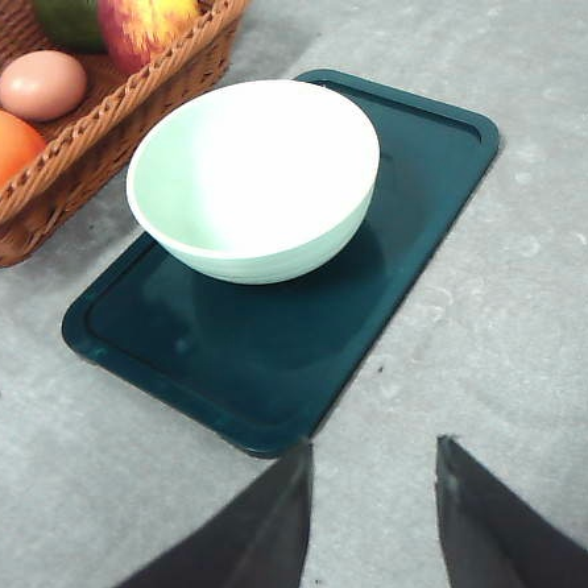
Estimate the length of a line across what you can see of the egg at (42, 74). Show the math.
Physical size ≈ 4.6 cm
Edge pixels: (42, 50), (42, 120)
Size in pixels = 120 - 50 = 70 px
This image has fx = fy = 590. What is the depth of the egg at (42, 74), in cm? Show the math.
Distance from the camera = focal length · physical size / size in pixels = 590 · 4.6 / 70 = 38.8 cm
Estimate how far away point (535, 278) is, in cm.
33.8
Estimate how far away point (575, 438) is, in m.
0.287
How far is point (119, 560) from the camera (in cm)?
27.1
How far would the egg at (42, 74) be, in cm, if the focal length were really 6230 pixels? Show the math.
Distance from the camera = focal length · physical size / size in pixels = 6230 · 4.6 / 70 = 409.4 cm
